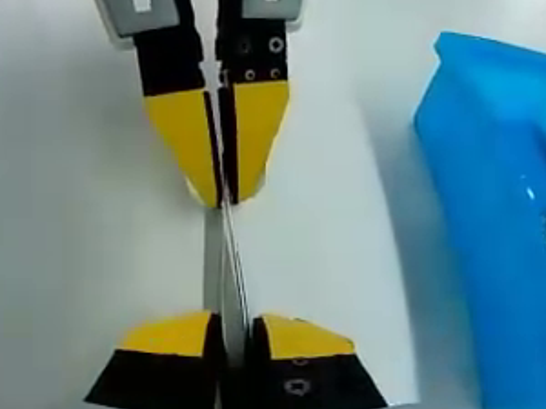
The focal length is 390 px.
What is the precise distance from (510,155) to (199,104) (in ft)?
0.368

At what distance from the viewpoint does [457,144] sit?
152 mm

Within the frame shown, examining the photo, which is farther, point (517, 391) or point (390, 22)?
point (390, 22)

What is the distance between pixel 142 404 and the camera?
6.6cm

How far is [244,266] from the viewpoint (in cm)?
14.2

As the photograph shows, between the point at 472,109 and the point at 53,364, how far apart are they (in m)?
0.183

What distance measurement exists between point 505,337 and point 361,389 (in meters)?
0.080

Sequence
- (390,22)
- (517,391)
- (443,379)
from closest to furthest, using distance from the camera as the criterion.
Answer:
1. (517,391)
2. (443,379)
3. (390,22)

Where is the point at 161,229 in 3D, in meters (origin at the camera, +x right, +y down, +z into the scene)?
(-0.043, 0.010, 0.144)

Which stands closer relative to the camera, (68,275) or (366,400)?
(366,400)

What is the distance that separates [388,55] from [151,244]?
7.08 inches

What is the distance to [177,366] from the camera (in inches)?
3.19

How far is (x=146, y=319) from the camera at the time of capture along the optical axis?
126 millimetres

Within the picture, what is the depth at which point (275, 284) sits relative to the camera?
140mm

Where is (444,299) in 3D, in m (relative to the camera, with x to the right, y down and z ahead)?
(0.071, 0.041, 0.145)

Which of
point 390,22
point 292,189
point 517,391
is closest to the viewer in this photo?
point 517,391

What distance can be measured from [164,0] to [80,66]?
0.335ft

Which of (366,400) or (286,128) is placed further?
(286,128)

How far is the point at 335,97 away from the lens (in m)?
0.194

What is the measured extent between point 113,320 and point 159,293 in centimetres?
1.9

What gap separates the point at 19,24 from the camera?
7.62 inches

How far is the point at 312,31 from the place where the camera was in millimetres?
222

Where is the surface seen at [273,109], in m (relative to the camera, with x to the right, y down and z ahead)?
(0.000, -0.033, 0.131)
